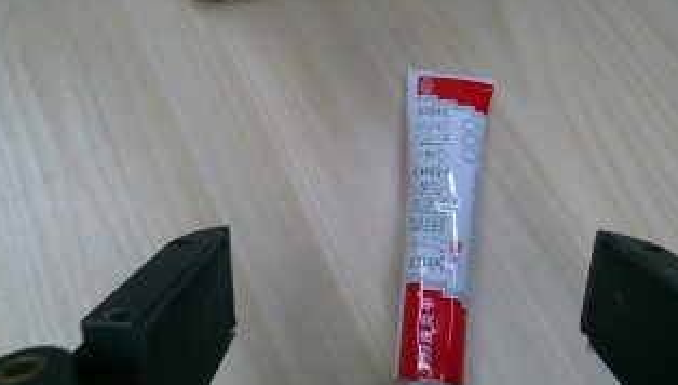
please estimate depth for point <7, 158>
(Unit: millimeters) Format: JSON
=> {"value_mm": 163}
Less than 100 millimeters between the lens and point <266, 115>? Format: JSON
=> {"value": false}
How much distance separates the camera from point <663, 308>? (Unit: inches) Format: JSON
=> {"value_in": 2.9}
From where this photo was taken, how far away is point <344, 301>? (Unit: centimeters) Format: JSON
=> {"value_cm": 15.9}
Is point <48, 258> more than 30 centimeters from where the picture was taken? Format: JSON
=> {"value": false}
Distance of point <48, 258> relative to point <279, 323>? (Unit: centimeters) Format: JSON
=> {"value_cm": 7.7}
